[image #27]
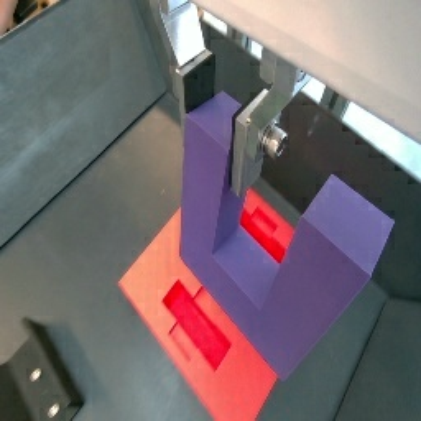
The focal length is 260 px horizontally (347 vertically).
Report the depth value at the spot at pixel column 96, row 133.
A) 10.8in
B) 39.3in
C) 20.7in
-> C
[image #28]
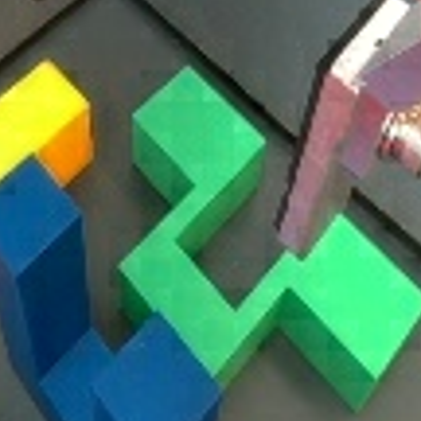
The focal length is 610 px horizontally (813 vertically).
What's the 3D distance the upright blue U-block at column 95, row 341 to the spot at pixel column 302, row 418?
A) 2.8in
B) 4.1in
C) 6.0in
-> B
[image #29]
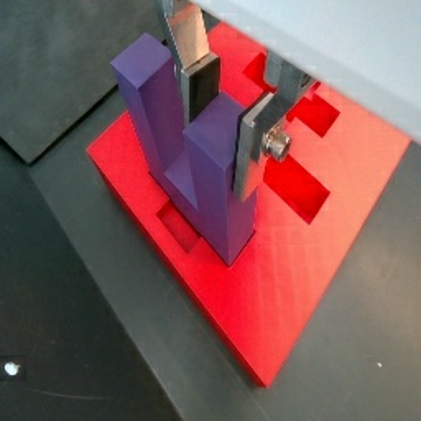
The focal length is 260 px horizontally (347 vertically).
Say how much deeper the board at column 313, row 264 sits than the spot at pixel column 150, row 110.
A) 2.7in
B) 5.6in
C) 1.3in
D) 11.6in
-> C
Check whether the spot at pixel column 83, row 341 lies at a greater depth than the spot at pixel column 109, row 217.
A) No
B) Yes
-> A
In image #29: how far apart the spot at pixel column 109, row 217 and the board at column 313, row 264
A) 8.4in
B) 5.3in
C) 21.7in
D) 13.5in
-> A
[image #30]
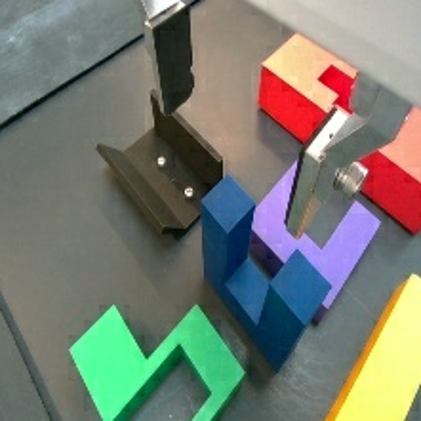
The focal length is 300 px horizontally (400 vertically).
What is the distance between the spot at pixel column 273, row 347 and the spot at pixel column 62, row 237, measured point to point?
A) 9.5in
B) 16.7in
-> A
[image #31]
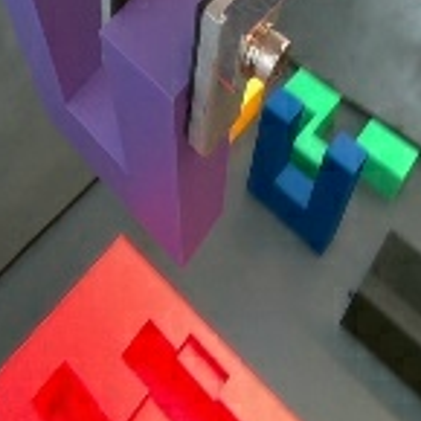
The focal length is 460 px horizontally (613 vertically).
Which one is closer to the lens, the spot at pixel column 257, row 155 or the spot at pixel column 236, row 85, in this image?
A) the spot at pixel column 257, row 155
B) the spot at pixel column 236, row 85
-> B
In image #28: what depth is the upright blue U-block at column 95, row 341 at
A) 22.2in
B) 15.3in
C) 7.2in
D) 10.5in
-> D
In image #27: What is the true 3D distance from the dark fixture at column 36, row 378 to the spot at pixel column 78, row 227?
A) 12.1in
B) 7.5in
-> B
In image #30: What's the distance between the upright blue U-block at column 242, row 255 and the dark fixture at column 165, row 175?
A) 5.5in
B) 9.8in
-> A
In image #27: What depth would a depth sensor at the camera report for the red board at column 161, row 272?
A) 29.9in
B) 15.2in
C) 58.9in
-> B
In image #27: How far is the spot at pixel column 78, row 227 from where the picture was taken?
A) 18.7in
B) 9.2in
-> A
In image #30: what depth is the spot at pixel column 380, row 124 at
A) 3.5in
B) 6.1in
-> A
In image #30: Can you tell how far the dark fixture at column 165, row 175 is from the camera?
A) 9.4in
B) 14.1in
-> B
